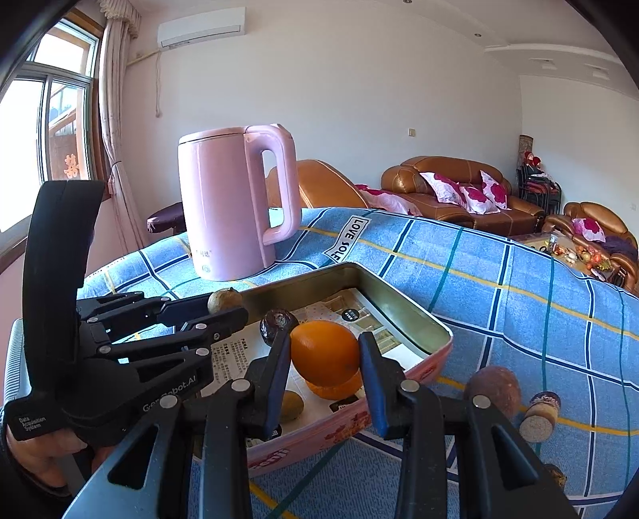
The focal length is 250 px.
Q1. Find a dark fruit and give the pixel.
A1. (278, 322)

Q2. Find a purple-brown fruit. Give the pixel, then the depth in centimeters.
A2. (493, 389), 12.2 cm

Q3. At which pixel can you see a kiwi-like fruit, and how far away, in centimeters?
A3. (292, 405), 15.3 cm

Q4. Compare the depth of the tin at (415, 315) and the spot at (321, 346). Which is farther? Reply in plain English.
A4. The tin at (415, 315) is deeper.

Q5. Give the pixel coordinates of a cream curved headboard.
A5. No cream curved headboard in view, so I can't say.

